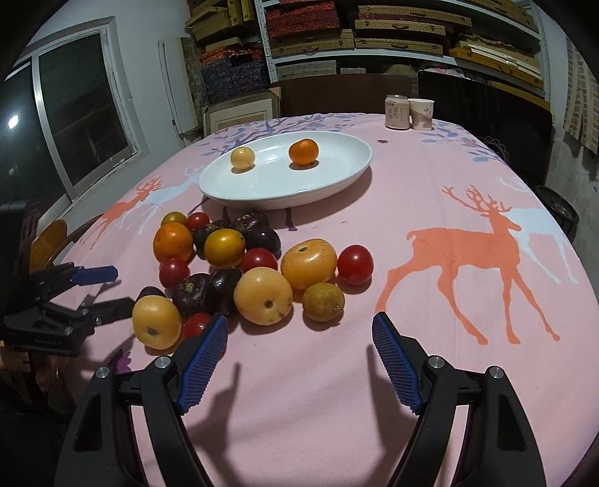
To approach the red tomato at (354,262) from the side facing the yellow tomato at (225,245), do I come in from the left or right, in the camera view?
left
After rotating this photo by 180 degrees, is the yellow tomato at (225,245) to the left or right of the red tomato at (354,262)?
right
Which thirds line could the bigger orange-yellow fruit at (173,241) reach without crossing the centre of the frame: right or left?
left
